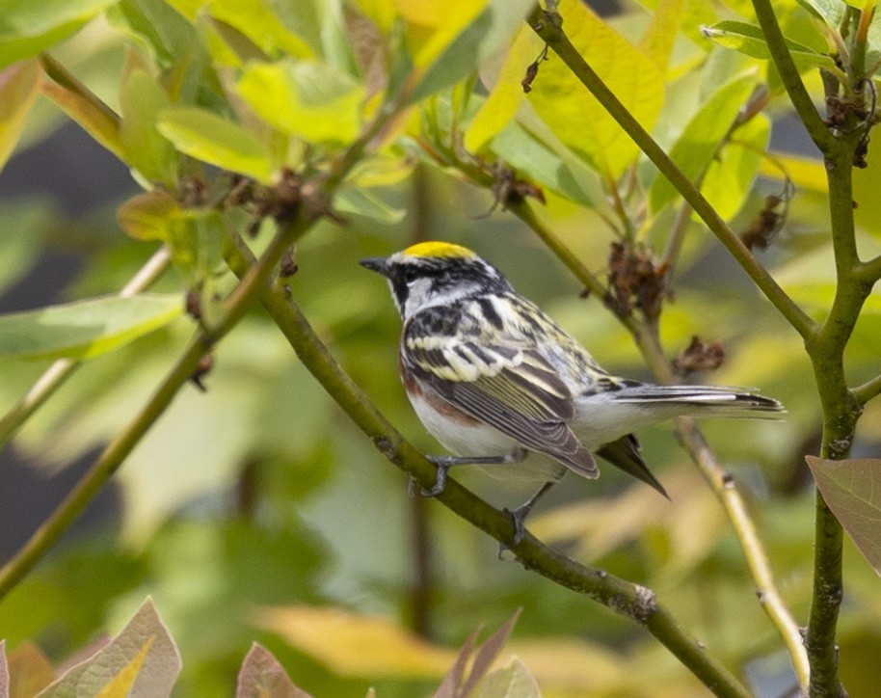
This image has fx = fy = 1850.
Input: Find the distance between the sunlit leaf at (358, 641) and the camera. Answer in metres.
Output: 0.545
